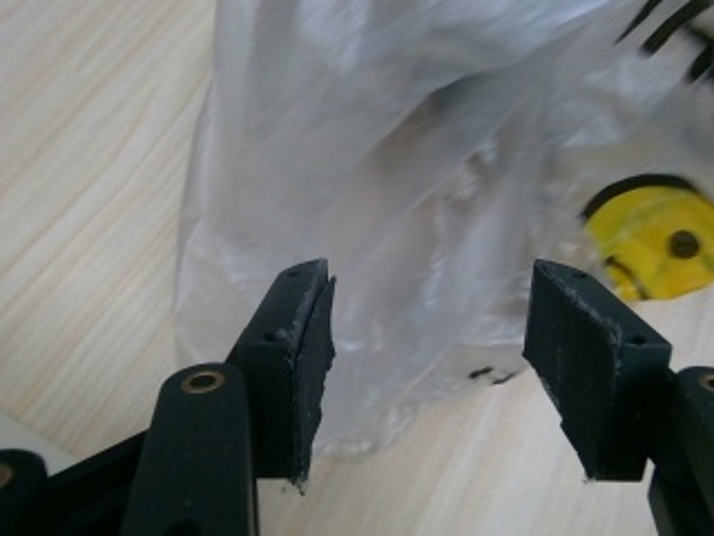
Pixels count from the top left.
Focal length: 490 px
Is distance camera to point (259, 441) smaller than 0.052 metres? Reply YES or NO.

NO

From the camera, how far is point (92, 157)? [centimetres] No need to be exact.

The depth is 26 centimetres.

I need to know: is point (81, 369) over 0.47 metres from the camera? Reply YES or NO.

NO

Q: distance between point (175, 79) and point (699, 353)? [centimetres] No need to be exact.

My estimate is 30 centimetres.

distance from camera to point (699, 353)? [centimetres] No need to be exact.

Estimated at 21 centimetres.

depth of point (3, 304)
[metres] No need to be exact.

It's 0.23 metres away.

